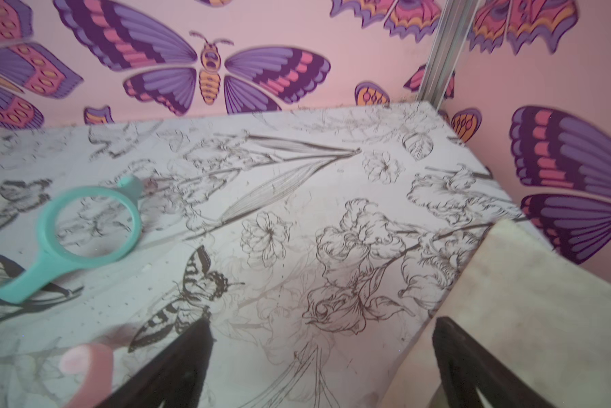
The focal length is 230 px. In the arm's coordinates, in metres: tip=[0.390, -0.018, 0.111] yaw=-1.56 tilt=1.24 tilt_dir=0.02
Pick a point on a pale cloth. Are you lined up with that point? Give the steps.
Pale cloth: pixel (532, 302)
Where the gripper would land if it went straight down: (322, 380)
Error right in the image ≈ 0.177 m
Error up in the image ≈ 0.051 m
Image right, in the arm's axes = (cos(yaw), sin(yaw)) = (cos(-1.56), sin(-1.56)) = (0.011, -1.000)
Image up, in the arm's axes = (-sin(yaw), cos(yaw)) = (1.000, 0.011)
Move = error right × image right + error up × image up = 0.177 × (0.011, -1.000) + 0.051 × (1.000, 0.011) = (0.053, -0.176) m
Target = tip + move = (0.390, -0.018) + (0.053, -0.176) = (0.443, -0.194) m
Distance to move = √(0.053² + (-0.176)²) = 0.184 m
Lined up (within 0.02 m)? 0.184 ≥ 0.02, so no
